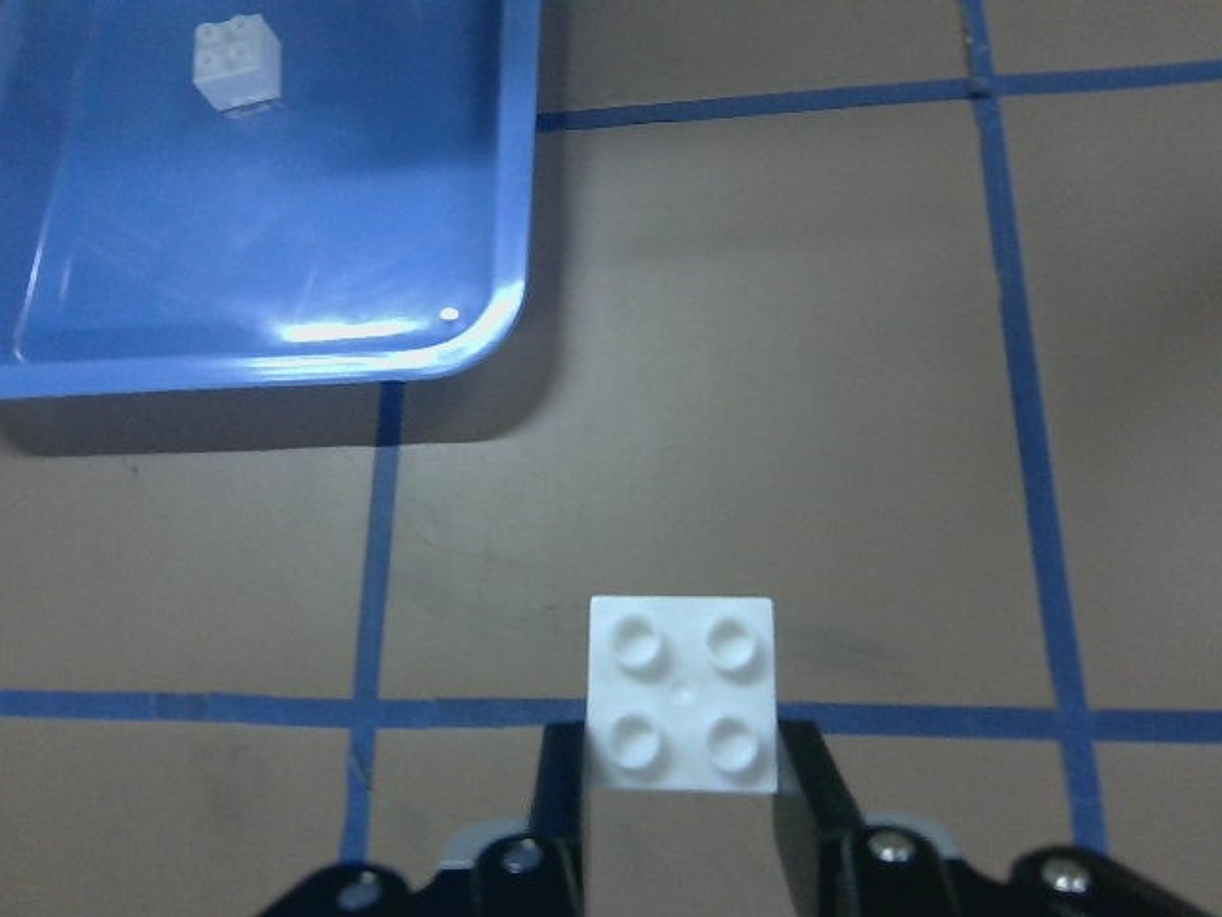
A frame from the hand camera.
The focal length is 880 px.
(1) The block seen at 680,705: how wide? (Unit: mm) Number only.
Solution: 31
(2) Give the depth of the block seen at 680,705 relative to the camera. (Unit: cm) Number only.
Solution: 14.8
